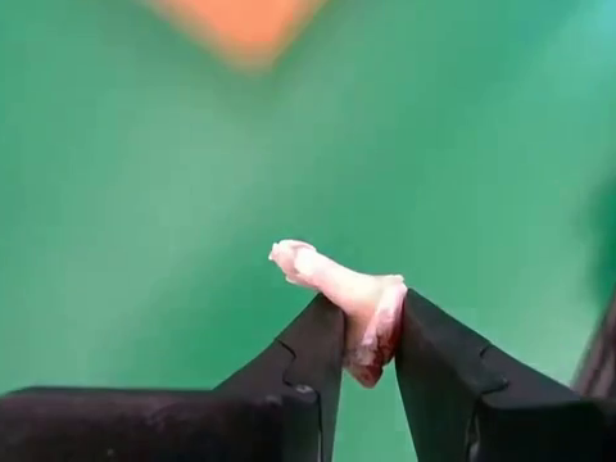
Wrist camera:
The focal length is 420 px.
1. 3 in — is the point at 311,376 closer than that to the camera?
yep
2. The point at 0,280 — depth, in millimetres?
about 176 mm
